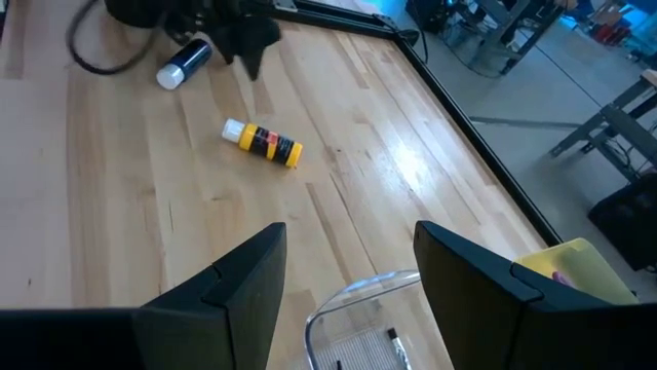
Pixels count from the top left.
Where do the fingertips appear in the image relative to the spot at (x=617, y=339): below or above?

above

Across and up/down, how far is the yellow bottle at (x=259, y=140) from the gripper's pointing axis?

left by 3.8 in, down by 1.7 in

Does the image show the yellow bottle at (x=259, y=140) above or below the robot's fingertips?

above

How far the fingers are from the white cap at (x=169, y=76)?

about 16.6 in

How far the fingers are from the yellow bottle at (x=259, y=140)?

about 13.1 in

